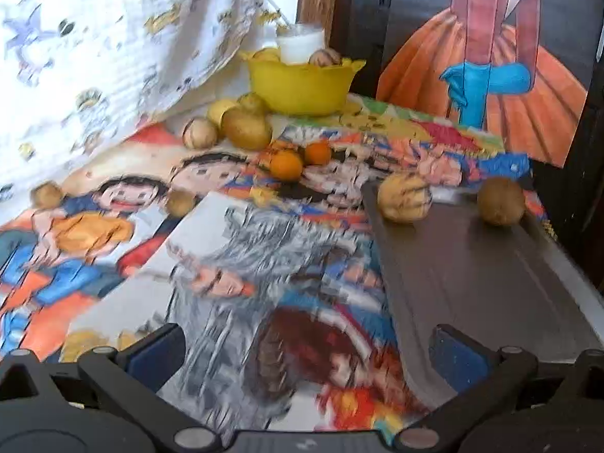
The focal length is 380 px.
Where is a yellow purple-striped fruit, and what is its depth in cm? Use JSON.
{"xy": [405, 199], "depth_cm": 33.8}
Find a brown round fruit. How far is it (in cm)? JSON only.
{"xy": [501, 201], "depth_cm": 35.6}
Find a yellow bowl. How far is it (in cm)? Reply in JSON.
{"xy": [302, 85], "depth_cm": 56.1}
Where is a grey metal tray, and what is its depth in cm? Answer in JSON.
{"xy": [485, 279], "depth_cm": 29.7}
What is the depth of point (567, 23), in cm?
71.1
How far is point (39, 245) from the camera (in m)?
0.252
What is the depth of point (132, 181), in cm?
36.9
